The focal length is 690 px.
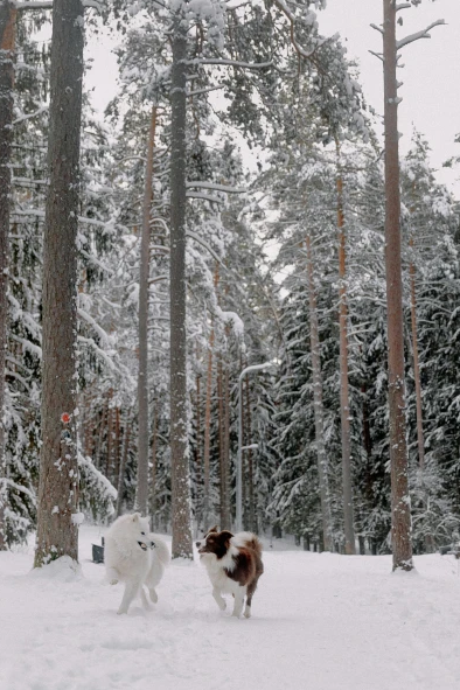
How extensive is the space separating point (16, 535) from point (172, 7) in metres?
9.78

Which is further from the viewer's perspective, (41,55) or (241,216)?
(241,216)

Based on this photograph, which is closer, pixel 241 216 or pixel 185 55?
pixel 185 55

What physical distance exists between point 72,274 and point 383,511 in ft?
80.0

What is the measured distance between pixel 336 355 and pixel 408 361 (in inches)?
138

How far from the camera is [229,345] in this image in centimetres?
2541

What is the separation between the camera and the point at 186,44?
612 inches

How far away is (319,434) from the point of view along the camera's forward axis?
999 inches

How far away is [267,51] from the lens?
1401 centimetres

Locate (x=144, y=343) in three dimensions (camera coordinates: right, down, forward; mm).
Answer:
(-2457, -29, 19662)

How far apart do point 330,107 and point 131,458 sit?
3189cm

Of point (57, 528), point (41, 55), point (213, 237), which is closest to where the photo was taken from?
point (57, 528)

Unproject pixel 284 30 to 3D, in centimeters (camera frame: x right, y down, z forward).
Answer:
(103, -594, 1326)

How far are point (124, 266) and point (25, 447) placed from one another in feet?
32.9

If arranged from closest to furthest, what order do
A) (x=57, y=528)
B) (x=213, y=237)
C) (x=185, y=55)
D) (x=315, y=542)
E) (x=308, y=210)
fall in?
(x=57, y=528) < (x=185, y=55) < (x=213, y=237) < (x=308, y=210) < (x=315, y=542)

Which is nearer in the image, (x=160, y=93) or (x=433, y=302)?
(x=160, y=93)

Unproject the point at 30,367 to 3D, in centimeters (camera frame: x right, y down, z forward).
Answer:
(-409, 46, 1407)

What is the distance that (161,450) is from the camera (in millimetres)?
39483

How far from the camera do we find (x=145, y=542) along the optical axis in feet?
23.6

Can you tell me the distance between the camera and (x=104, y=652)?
5.19m

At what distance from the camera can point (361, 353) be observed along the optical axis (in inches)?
1141

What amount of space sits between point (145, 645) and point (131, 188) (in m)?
18.2

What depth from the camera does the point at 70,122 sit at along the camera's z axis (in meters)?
9.39
